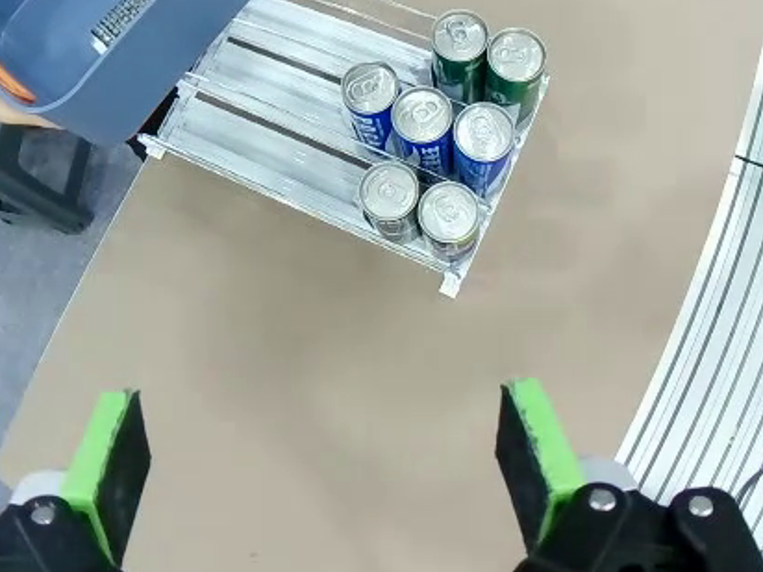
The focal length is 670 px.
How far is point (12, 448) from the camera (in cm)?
69.2
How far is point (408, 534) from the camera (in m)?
0.595
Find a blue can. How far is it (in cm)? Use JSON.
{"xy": [421, 115], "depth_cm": 55.1}
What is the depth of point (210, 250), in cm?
70.6
